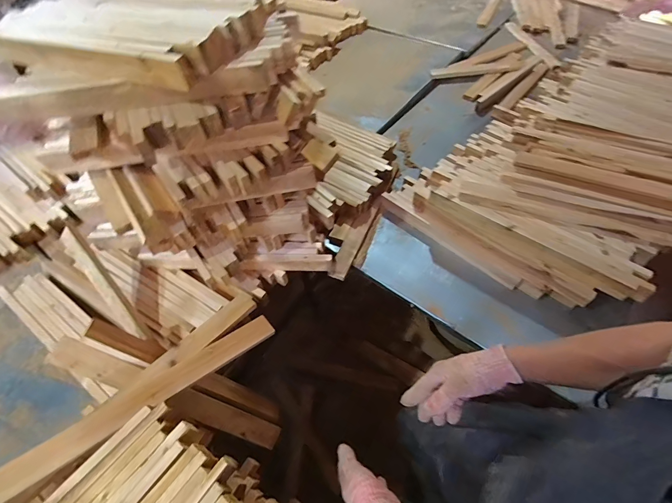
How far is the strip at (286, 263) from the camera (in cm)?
82.4
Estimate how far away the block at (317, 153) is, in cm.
69.5
